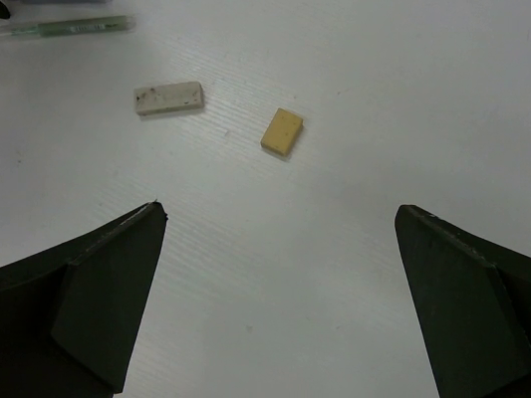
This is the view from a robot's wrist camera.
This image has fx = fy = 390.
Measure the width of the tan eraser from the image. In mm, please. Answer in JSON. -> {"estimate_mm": 25}
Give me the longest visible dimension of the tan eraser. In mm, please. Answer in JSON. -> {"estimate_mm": 35}
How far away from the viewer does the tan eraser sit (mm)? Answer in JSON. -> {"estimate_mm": 303}
